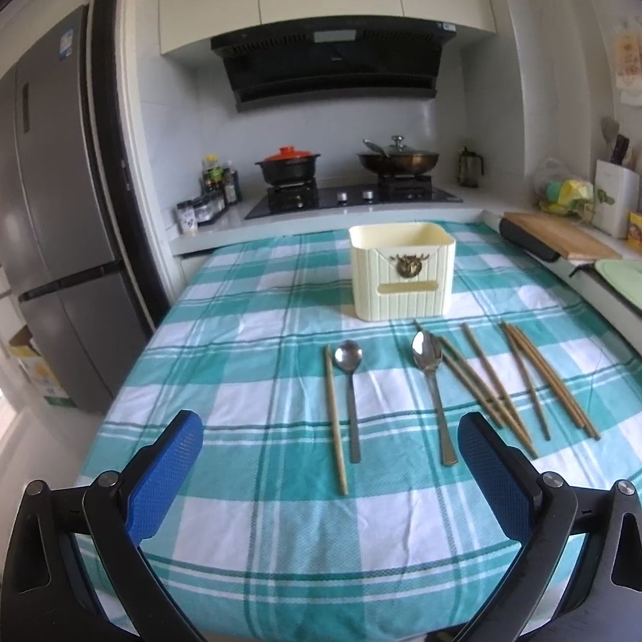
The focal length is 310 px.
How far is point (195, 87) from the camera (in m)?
0.974
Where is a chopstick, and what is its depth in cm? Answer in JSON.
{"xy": [329, 369], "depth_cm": 40.5}
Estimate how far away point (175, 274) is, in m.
0.912
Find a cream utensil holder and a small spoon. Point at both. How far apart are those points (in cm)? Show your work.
Cream utensil holder: pixel (400, 263), depth ≈ 43.0 cm
Small spoon: pixel (428, 355), depth ≈ 39.0 cm
Gap in the image plane ≈ 13.2 cm
Depth gap = 43.0 - 39.0 = 4.0 cm
Total distance = sqrt(gap in the image plane^2 + depth gap^2) = sqrt(13.2^2 + 4.0^2) = 13.8 cm
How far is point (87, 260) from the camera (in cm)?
82.1
